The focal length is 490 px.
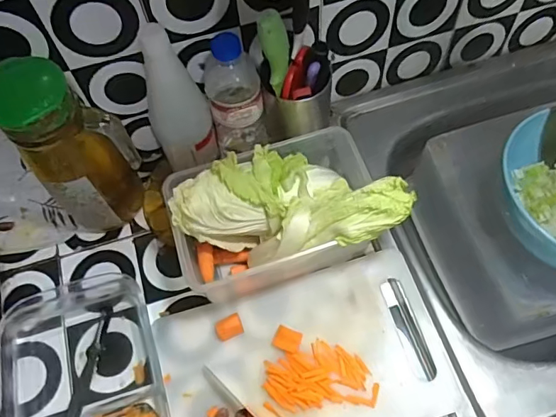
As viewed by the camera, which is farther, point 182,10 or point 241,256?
point 241,256

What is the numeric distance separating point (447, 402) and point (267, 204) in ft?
0.960

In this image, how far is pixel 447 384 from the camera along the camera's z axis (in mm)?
541

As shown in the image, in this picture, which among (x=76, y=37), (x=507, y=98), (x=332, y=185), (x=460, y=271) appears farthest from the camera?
(x=507, y=98)

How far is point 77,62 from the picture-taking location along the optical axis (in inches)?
21.26

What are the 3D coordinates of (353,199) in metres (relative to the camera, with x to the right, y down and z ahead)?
(0.079, -0.009, 0.515)

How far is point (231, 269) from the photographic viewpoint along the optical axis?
0.621 meters

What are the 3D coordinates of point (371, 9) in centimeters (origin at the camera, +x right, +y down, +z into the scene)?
(11.7, -24.7, 61.0)

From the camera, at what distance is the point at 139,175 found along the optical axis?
682 millimetres

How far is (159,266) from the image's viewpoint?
2.096ft

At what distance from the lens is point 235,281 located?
0.608 metres

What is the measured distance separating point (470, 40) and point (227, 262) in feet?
1.560

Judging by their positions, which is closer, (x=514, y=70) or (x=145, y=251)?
(x=145, y=251)

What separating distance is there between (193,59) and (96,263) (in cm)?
29.2

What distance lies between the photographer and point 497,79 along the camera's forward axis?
28.94 inches

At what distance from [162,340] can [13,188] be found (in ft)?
0.976

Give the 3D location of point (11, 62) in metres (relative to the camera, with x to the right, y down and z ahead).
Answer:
(-0.263, -0.144, 0.485)

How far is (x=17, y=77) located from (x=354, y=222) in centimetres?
36.6

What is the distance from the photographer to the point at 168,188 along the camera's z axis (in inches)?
21.98

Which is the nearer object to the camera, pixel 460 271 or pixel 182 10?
pixel 182 10

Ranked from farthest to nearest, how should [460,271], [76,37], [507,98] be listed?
[507,98] → [460,271] → [76,37]

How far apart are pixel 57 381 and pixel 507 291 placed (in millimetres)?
527

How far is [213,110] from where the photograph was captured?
568 millimetres
